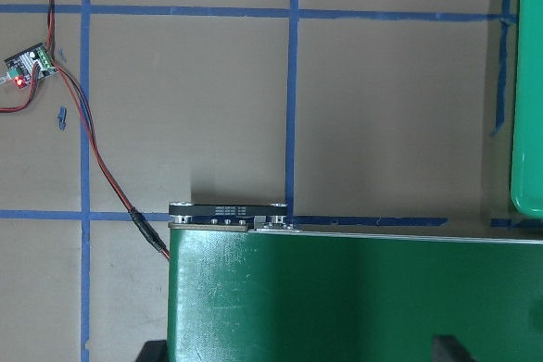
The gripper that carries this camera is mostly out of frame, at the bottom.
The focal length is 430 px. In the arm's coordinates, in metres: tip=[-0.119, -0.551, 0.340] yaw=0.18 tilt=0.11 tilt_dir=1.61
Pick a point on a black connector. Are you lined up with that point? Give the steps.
Black connector: pixel (142, 223)
Spot straight below the gripper: (273, 249)
Offset right in the picture ≈ -0.151 m
Offset up in the picture ≈ 0.024 m
Picture right, in the arm's axes = (cos(yaw), sin(yaw)) = (cos(0.18), sin(0.18)) = (0.984, 0.179)
Picture up, in the arm's axes = (-sin(yaw), cos(yaw)) = (-0.179, 0.984)
Move = offset right · picture right + offset up · picture up = -0.151 · (0.984, 0.179) + 0.024 · (-0.179, 0.984) = (-0.153, -0.003) m
Target = tip + move = (-0.119, -0.551) + (-0.153, -0.003) = (-0.272, -0.554) m
Distance to move = √((-0.153)² + (-0.003)²) = 0.153 m
Lined up (within 0.02 m)? 0.153 ≥ 0.02, so no
